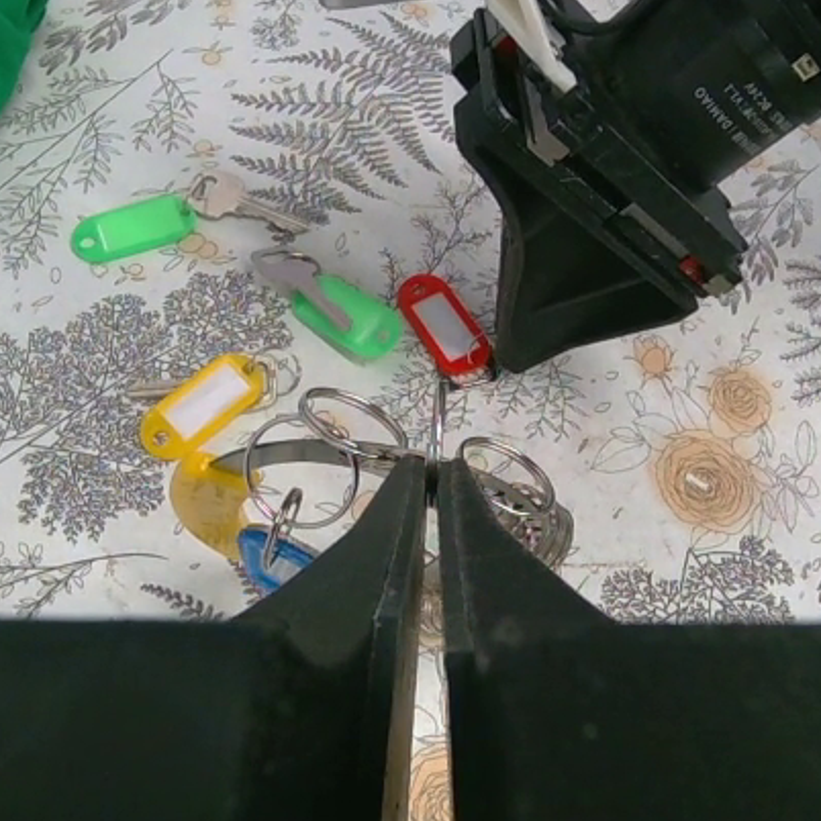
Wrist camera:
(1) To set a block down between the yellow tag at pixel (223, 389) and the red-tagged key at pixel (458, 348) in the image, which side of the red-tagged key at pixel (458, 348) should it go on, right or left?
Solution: left
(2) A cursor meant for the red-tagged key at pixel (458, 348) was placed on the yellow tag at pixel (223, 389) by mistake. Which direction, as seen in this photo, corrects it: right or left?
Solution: right
